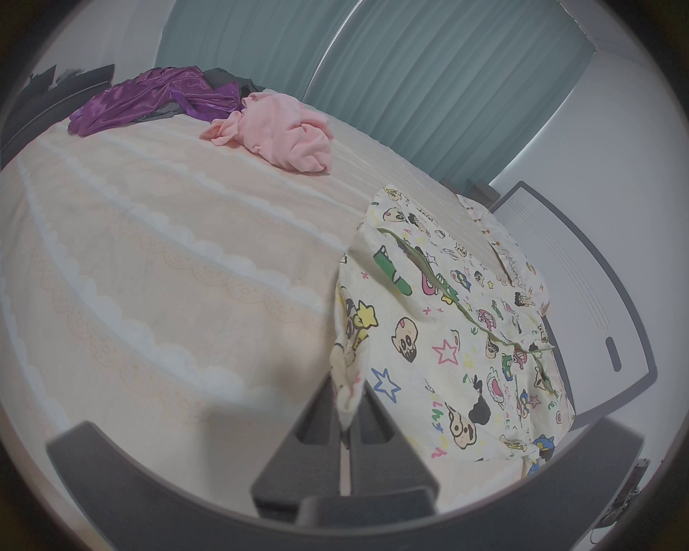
Which object, the surface at column 479, row 193 or the surface at column 197, row 314, has more distance to the camera?
Answer:
surface at column 479, row 193
Which object, the surface at column 435, row 246 or the surface at column 434, row 300, has more distance to the camera?
Answer:
surface at column 435, row 246
Which object, the surface at column 266, row 255 or the surface at column 468, row 176, has more distance to the camera?
Answer:
surface at column 468, row 176
